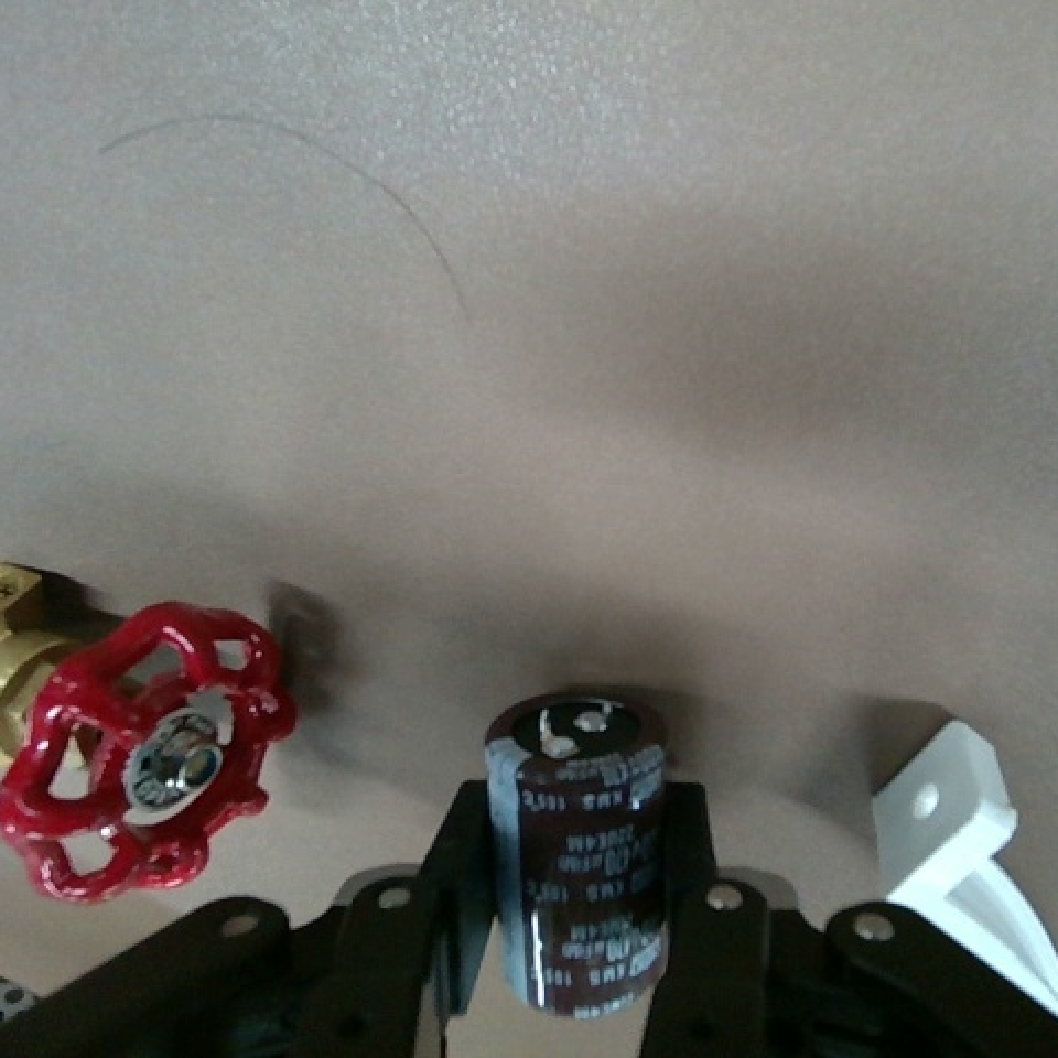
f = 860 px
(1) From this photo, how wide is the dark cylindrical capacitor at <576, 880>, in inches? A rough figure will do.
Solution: About 1 inch.
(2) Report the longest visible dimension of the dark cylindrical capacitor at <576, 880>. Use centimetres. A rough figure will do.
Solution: About 5 centimetres.
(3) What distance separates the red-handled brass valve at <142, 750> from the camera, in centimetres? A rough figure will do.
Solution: About 13 centimetres.
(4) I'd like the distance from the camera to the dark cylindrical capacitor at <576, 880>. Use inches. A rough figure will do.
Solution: About 5 inches.
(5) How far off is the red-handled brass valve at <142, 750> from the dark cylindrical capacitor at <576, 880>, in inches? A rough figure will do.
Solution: About 3 inches.
